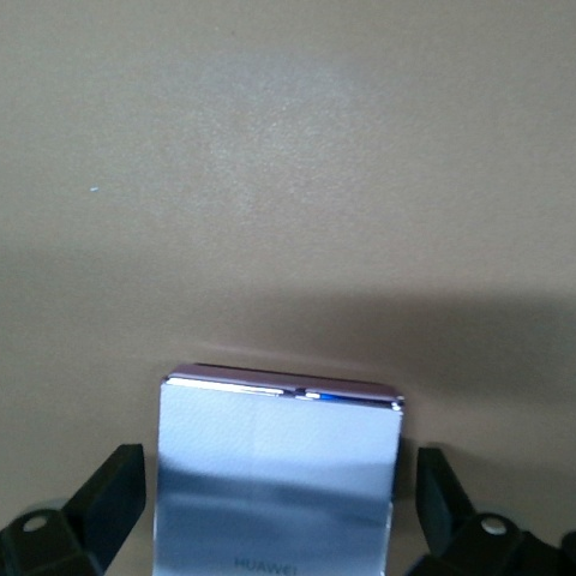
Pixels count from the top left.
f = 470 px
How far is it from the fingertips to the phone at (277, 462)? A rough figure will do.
approx 0.03 m
